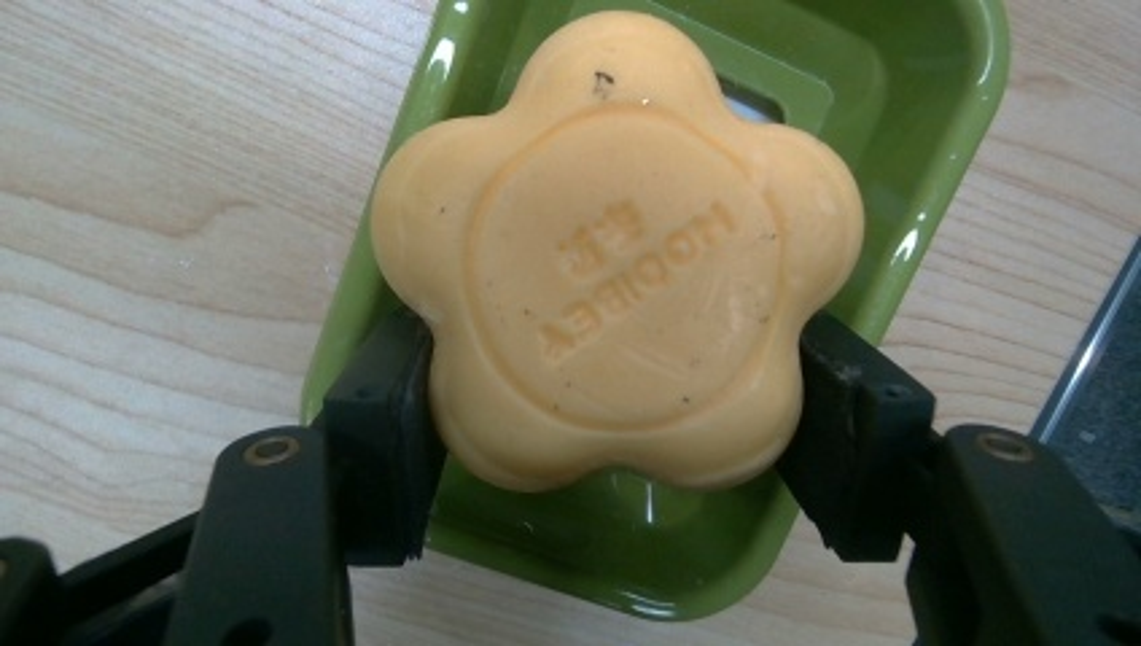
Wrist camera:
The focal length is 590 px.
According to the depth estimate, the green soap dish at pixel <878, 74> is 0.116 m from the camera.
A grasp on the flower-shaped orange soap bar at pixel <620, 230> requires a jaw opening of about 0.062 m.
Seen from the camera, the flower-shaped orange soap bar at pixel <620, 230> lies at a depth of 0.069 m.
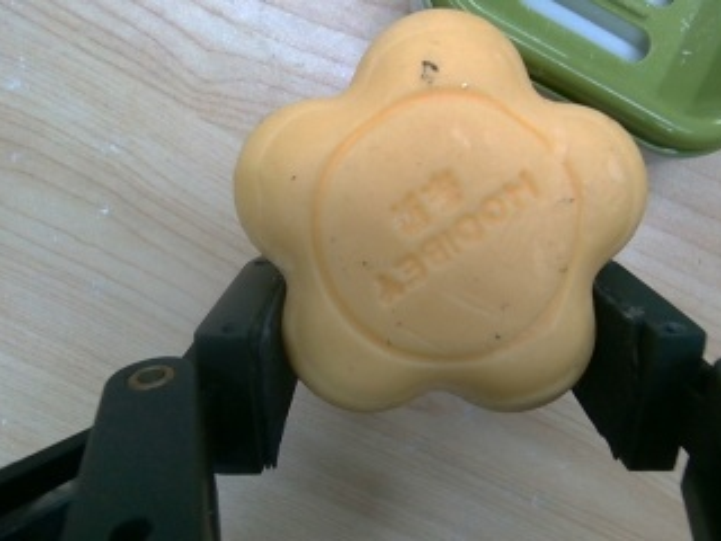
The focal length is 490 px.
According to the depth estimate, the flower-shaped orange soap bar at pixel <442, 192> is 0.068 m from the camera.
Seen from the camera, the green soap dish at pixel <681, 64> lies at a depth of 0.139 m.
